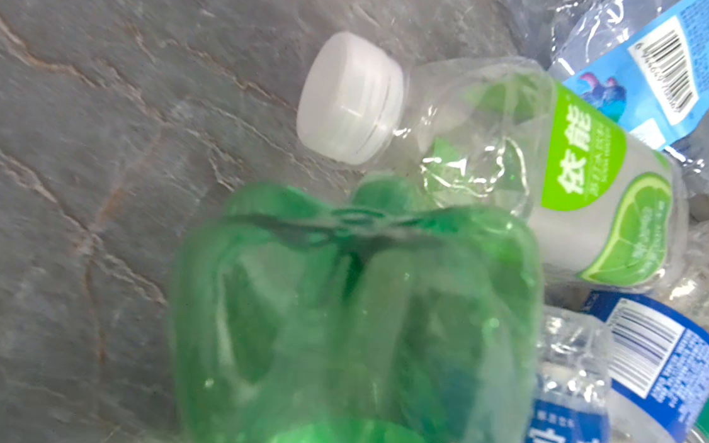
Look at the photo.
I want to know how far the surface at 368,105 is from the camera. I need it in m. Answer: 0.115
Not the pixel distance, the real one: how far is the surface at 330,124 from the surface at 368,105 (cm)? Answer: 1.1
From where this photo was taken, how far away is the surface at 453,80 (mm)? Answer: 128
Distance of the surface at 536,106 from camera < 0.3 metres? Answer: Yes
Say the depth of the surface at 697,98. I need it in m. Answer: 0.191
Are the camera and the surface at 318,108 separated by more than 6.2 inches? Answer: No
